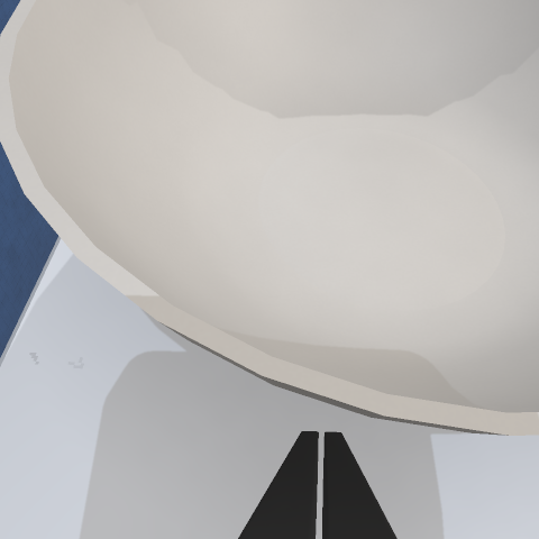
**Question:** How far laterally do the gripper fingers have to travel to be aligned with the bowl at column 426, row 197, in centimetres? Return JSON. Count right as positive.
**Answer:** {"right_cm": 3.3}

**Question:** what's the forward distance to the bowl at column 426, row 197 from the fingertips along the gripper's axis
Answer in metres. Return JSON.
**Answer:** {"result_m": 0.072}

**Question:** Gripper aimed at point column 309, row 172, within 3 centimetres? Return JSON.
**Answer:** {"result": false}

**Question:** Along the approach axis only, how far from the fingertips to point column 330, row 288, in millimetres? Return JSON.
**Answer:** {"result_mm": 41}

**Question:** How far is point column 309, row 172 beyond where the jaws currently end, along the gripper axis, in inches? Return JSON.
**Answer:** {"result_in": 2.9}

